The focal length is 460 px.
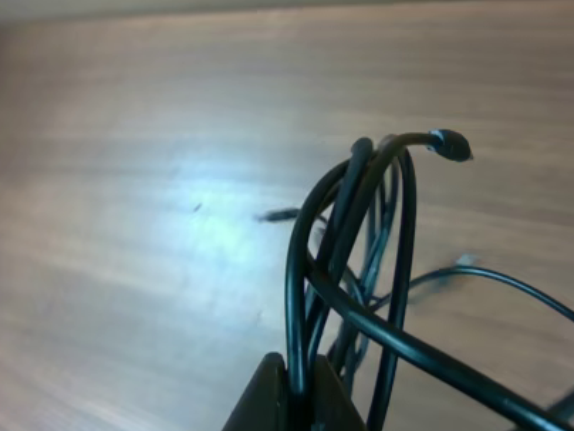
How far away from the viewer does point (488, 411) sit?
15.18 inches

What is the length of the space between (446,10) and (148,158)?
401mm

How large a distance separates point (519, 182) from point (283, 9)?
357mm

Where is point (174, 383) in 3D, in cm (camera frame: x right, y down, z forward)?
(-12.3, 18.3, 50.8)

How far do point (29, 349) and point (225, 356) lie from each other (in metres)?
0.290

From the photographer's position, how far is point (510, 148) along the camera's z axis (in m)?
0.430

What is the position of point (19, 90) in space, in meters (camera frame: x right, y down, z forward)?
(-0.436, -0.204, 0.752)

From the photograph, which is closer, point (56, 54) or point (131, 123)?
point (131, 123)

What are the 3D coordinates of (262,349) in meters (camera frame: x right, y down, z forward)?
(-0.025, 0.138, 0.478)

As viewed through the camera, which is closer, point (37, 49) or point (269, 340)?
point (269, 340)

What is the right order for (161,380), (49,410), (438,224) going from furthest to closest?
(49,410), (161,380), (438,224)

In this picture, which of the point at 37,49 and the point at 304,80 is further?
the point at 37,49

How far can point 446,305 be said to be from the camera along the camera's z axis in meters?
0.419

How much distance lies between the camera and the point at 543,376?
37.6 cm

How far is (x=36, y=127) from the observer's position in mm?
710

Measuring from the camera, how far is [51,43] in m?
0.749

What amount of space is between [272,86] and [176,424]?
15.61 inches

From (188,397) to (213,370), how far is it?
41mm

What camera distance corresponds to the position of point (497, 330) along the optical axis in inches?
15.65

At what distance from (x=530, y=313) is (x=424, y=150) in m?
0.181

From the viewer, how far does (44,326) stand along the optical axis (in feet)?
1.972

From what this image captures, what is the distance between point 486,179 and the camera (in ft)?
1.419

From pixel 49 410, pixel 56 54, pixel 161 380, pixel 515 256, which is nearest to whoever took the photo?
pixel 515 256
